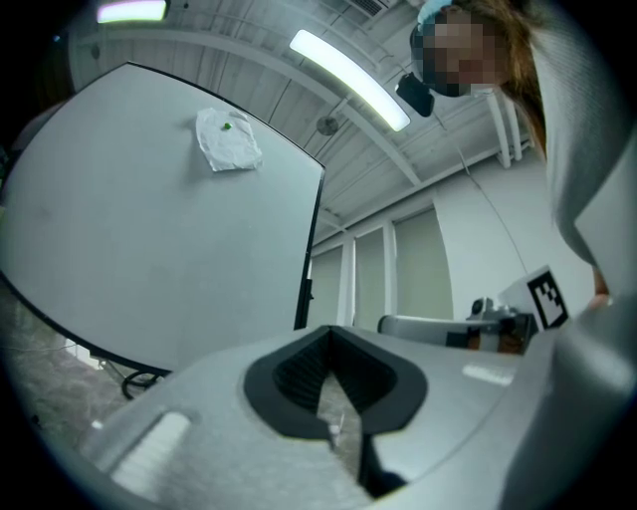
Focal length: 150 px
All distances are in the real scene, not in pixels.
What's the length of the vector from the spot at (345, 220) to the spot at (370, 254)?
I'd say 0.83 m.
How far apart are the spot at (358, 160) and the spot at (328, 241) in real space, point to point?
Roughly 1.94 m in a straight line.
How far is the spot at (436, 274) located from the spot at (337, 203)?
It's about 1.85 m.
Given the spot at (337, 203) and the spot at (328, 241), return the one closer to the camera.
The closer one is the spot at (337, 203).
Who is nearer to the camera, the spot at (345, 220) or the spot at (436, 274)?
The spot at (436, 274).
